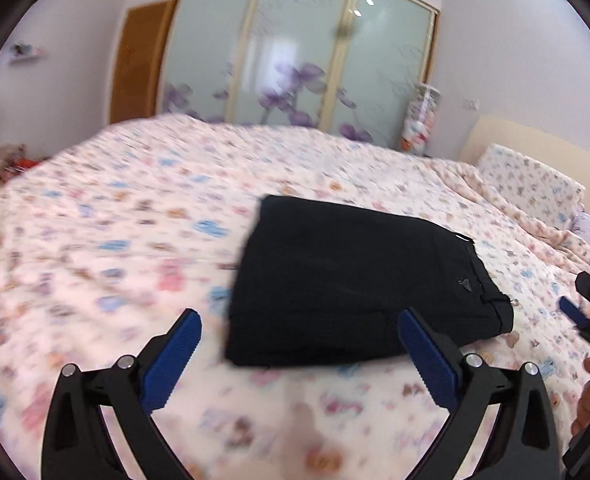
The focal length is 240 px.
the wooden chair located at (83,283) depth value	Wooden chair not visible.
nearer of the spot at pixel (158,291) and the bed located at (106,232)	The spot at pixel (158,291).
